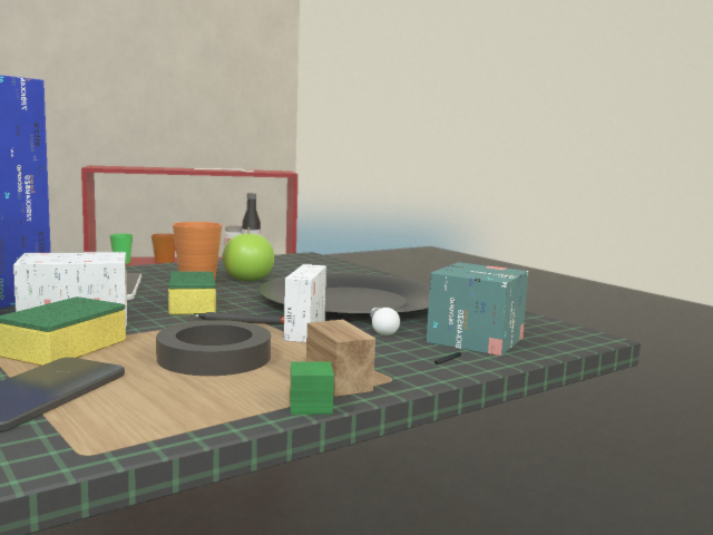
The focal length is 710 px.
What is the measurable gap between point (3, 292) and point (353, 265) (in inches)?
22.85

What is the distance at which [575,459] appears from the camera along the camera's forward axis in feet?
7.788

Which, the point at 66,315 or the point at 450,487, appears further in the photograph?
the point at 450,487

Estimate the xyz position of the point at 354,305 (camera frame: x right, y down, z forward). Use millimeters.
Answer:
(-2, 51, 942)

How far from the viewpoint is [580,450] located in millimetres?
2445

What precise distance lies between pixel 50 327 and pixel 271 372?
0.688 feet

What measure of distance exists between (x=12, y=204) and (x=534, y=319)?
0.676m

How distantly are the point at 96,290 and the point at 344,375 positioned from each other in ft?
1.095

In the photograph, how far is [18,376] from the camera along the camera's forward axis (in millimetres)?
616

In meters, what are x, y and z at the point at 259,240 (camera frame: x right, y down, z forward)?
(-0.148, -0.041, 1.069)

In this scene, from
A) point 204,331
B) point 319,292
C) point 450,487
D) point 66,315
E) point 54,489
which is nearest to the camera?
point 54,489

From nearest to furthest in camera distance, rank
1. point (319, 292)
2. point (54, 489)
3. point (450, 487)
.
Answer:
point (54, 489)
point (319, 292)
point (450, 487)

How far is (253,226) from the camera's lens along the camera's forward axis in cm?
228.5

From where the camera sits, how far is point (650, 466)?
2.346 meters

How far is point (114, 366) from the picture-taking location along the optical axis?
652 millimetres

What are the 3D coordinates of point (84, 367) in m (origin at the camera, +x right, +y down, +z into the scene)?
(-0.250, 0.091, 0.646)

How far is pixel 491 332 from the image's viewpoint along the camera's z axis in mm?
759

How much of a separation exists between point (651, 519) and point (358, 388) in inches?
67.95

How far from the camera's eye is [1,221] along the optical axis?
2.820 ft

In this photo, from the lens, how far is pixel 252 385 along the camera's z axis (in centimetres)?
64.1

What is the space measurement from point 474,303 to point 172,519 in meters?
1.457
